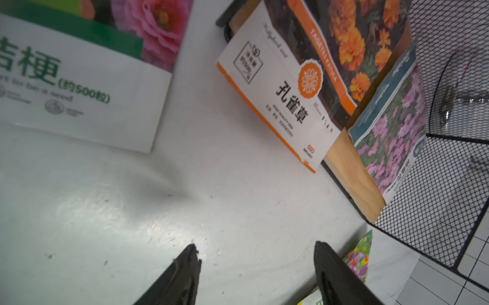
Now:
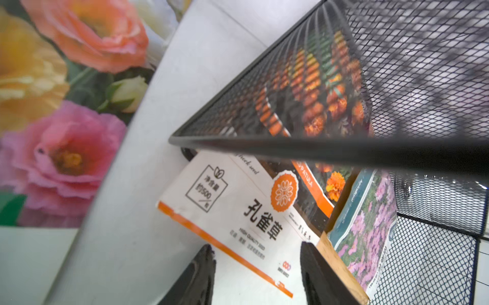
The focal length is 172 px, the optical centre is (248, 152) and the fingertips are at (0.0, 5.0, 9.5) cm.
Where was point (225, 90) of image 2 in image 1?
out of view
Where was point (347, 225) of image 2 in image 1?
[368, 125]
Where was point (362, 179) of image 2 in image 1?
[389, 83]
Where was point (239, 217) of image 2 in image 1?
[272, 95]
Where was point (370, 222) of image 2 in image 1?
[394, 130]
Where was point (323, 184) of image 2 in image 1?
[347, 82]
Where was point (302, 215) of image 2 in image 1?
[325, 107]
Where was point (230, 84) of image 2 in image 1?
out of view
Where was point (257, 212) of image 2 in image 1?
[287, 93]
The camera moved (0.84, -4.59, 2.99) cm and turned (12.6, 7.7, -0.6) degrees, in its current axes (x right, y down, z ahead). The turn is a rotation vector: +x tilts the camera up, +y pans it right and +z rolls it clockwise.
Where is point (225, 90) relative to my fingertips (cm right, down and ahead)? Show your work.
Same point in image 1: out of view, so can't triangulate
Estimated depth: about 9.1 cm
Right of the camera: about -1.2 cm
Down from the camera: about -3.0 cm
From the fingertips = (right, down, depth) - fingertips = (-1.2, -3.0, 9.1) - (0.0, 5.0, 9.5) = (-1.2, -8.0, -0.4) cm
Between the fingers? no
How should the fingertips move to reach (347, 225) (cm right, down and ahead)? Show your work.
Same point in image 1: (368, 125)
Lens distortion: small, but non-square pixels can throw off triangulation
Estimated depth: about 16.1 cm
Right of the camera: about 9.3 cm
Down from the camera: about 6.5 cm
From the fingertips = (right, down, depth) - fingertips = (9.3, 6.5, 16.1) - (0.0, 5.0, 9.5) = (9.3, 1.5, 6.6) cm
Between the fingers? no
